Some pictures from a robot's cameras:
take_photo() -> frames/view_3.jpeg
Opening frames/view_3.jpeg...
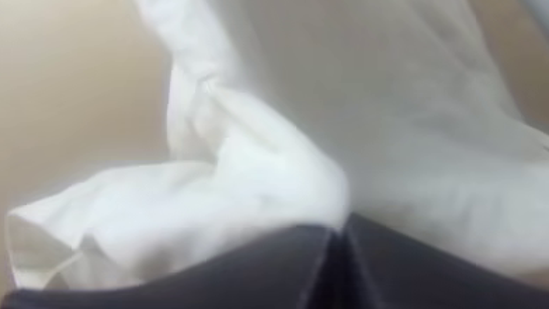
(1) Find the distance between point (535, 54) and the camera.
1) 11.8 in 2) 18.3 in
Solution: 2) 18.3 in
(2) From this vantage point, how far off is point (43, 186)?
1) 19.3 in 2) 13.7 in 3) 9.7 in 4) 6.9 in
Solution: 2) 13.7 in
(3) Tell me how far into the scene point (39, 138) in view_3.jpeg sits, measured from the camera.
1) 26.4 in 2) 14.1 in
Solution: 2) 14.1 in
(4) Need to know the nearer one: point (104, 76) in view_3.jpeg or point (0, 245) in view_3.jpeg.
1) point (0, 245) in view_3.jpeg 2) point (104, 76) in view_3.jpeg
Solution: 1) point (0, 245) in view_3.jpeg
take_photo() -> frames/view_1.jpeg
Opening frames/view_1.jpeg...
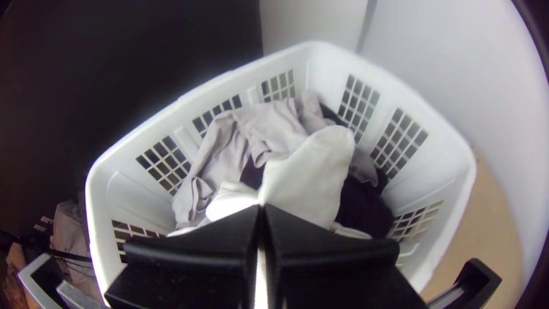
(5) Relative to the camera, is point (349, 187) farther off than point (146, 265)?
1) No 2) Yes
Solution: 2) Yes
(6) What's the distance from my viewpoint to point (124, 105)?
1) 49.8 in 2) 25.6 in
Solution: 2) 25.6 in
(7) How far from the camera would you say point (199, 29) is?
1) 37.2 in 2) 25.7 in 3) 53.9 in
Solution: 2) 25.7 in
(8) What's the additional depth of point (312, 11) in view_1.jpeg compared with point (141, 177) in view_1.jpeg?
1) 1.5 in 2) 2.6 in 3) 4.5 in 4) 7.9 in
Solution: 4) 7.9 in
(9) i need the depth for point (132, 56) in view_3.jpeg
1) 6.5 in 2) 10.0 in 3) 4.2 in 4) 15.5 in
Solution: 4) 15.5 in
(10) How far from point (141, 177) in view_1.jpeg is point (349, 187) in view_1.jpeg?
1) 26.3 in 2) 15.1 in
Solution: 2) 15.1 in
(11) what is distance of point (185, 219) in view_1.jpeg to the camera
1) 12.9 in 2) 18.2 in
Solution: 1) 12.9 in
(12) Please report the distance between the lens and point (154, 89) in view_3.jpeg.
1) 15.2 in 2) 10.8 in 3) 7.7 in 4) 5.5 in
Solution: 1) 15.2 in
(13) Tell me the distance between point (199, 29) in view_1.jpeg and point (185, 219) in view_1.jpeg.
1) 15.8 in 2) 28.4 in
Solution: 2) 28.4 in
